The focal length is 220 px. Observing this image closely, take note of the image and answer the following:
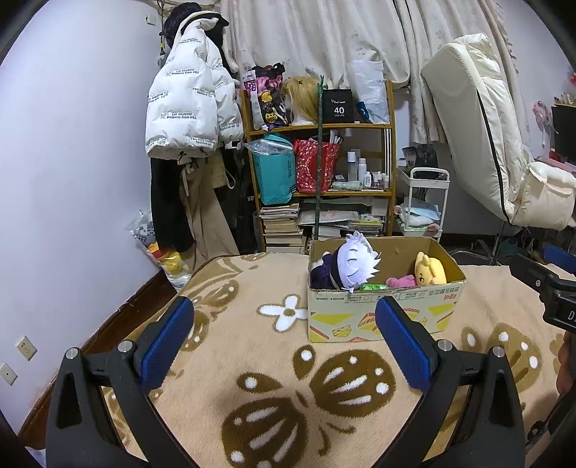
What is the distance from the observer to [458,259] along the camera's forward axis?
102.5 cm

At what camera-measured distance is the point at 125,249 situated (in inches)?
36.69

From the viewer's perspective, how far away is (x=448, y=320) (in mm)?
272

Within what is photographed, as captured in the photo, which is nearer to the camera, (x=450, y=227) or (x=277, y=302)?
(x=277, y=302)

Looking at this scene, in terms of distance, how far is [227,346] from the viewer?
0.323 metres

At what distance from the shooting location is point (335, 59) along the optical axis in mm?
829

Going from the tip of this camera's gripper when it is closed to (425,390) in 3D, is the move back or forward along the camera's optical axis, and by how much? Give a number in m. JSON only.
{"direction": "back", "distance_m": 0.080}

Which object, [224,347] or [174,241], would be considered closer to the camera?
[224,347]

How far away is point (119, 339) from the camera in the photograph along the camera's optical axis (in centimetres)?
82.7

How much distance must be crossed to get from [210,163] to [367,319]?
1.002m

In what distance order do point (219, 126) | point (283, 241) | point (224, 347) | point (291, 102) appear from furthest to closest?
point (283, 241) → point (291, 102) → point (219, 126) → point (224, 347)

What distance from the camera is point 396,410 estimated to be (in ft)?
0.625

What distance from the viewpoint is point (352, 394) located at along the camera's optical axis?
229mm

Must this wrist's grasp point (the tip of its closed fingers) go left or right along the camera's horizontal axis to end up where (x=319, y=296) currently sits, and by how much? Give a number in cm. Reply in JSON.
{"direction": "right", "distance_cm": 4.4}

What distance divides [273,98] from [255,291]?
862 mm

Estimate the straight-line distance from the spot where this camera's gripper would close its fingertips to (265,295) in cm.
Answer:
31.9

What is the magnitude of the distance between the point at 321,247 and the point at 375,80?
888mm

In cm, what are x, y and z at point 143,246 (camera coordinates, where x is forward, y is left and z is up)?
(95.8, 71.4, -5.6)

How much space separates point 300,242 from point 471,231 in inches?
48.05

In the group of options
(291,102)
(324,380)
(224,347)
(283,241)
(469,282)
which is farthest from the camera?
(283,241)

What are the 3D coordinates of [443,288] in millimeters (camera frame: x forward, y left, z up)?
(244, -219, -74)

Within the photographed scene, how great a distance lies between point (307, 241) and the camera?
47.19 inches

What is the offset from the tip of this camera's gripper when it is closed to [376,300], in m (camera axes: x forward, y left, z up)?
(0.133, -0.119, -0.050)

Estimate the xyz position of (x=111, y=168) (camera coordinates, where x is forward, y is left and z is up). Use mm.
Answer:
(811, 856, 326)

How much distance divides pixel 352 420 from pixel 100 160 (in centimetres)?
125.8

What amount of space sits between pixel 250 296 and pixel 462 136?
3.325 feet
